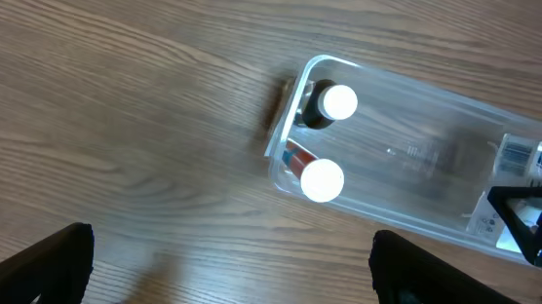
Query: Do you know how wide the white cap at pixel [322, 180] is (mm)?
Result: 33
